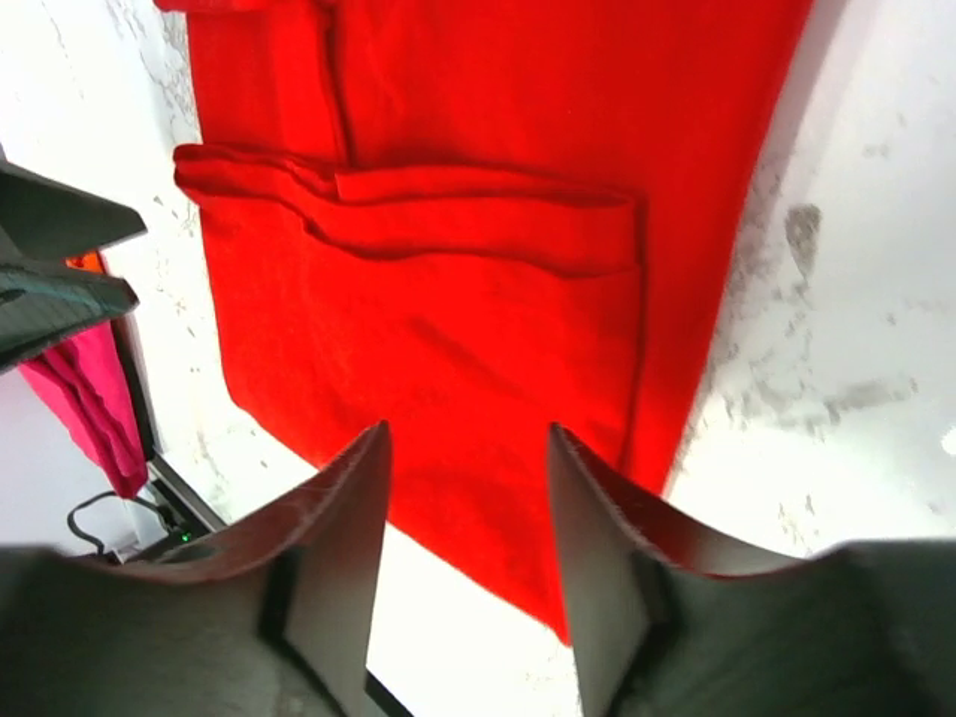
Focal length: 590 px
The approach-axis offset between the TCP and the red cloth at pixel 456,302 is 2 in.
